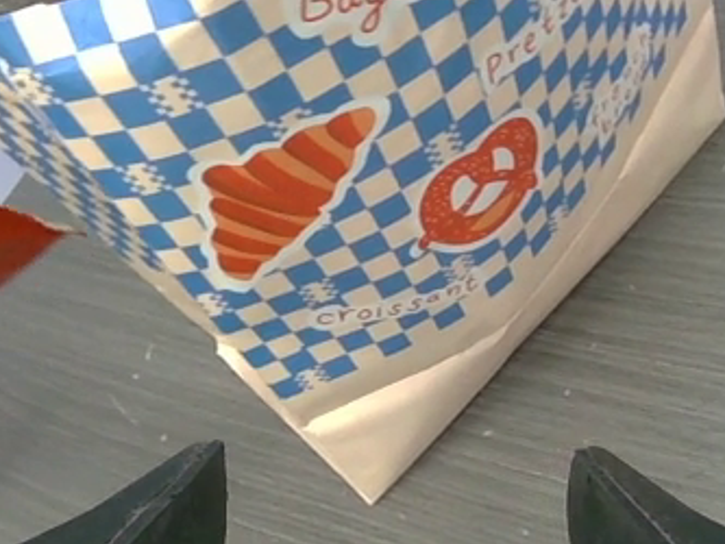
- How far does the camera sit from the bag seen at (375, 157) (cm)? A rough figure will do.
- 26 cm
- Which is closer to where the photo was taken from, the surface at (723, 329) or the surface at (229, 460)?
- The surface at (723, 329)
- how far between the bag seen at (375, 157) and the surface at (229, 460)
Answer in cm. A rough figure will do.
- 25 cm
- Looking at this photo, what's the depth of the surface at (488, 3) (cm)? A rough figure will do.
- 25 cm
